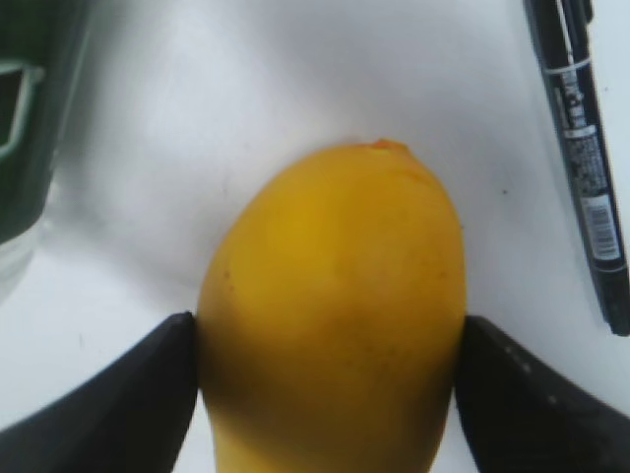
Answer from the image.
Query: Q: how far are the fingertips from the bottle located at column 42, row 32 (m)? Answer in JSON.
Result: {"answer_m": 0.091}
